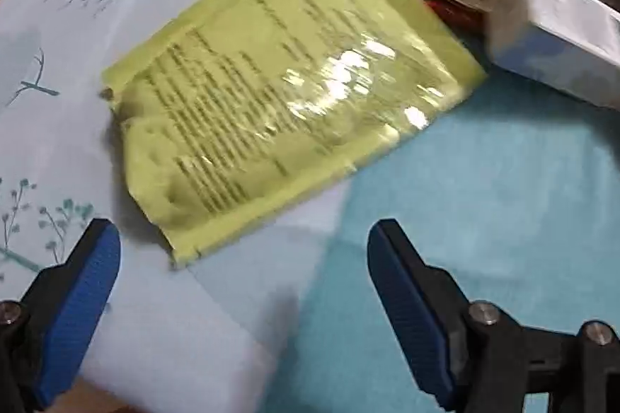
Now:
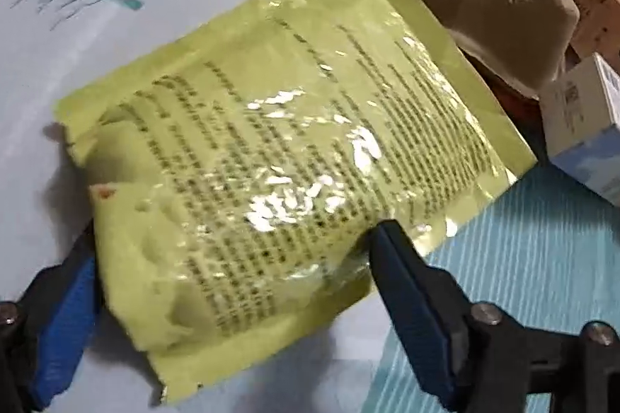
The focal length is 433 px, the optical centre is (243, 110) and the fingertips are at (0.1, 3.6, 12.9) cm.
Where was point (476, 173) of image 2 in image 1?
[422, 88]
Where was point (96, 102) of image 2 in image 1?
[128, 69]
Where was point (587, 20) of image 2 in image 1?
out of view
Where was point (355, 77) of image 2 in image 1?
[302, 23]
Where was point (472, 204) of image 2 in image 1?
[418, 114]
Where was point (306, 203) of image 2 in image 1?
[260, 119]
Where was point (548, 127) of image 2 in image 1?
[494, 35]
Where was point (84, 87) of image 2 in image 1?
[121, 59]
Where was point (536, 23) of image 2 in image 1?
out of view
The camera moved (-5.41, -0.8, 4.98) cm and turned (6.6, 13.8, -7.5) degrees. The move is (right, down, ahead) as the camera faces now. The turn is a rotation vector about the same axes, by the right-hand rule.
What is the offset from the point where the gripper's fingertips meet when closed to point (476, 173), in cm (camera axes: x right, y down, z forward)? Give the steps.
Match in image 1: (422, 88)
Lens distortion: too large to triangulate
Depth ≈ 14.0 cm
Right of the camera ≈ 8.5 cm
Down from the camera ≈ 2.3 cm
Offset = (right, down, depth) − fingertips = (8.5, 2.3, 14.0) − (0.1, 3.6, 12.9) = (8.4, -1.3, 1.1) cm
Is that point where the fingertips would close? no
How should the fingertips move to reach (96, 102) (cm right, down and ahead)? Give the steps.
Match in image 1: (128, 69)
Lens distortion: small
With the camera's turn undone = (128, 69) rotated by (-6.6, -13.8, 7.5) degrees = (12, 94)
Shift in x = 12 − 96 = -84 px
Pixels from centre = 12 − 243 = -231 px
Depth = (focal length × move right − pixels from centre × move ahead) ÷ shift = (433 × (-5.41) − (-231) × 4.98) ÷ (-84) = (-2342.53 − (-1150.38)) ÷ (-84) = -1192.15 ÷ (-84) = 14.2 cm
Right of the camera ≈ -5.0 cm
Down from the camera ≈ -0.3 cm
Offset = (right, down, depth) − fingertips = (-5.0, -0.3, 14.2) − (0.1, 3.6, 12.9) = (-5.1, -3.9, 1.3) cm
Is that point where the fingertips would close? no
